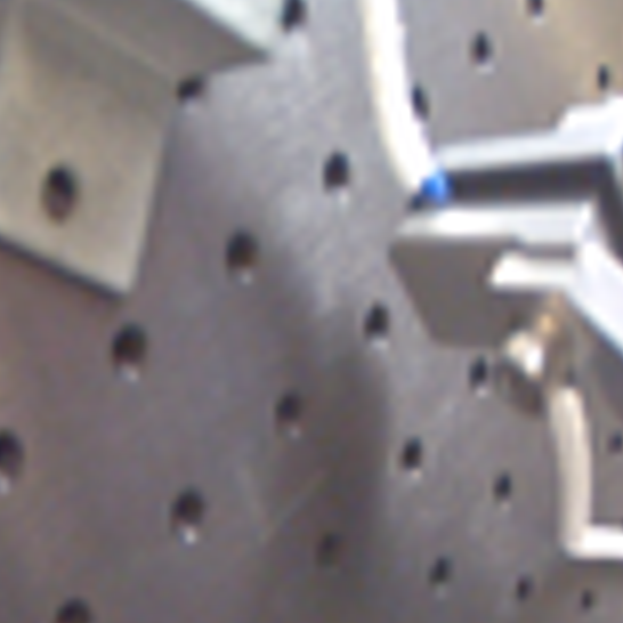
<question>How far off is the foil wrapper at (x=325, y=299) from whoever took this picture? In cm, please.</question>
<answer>No foil wrapper visible</answer>
<question>Give me the depth of the fixture at (x=109, y=4). In cm, please.</question>
<answer>11.1</answer>
<question>Not the pixel distance, the real one: how far is the point at (x=513, y=529) from the point at (x=586, y=101)? In cm, please.</question>
<answer>8.6</answer>
